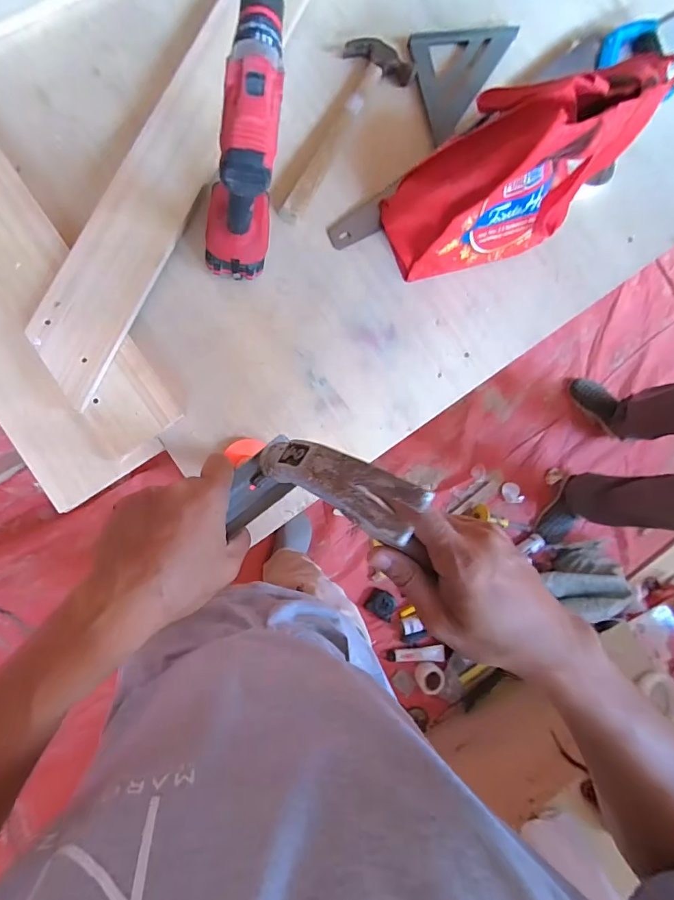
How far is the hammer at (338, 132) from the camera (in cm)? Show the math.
Edge pixels: (407, 58), (278, 215)
Physical size across the view: about 28.4 cm
Size in pixels = sqrt((407 - 278)^2 + (215 - 58)^2) = 203 px
Focal length: about 430 px
Depth = focal length * physical size / size in pixels = 430 * 28.4 / 203 = 60.2 cm
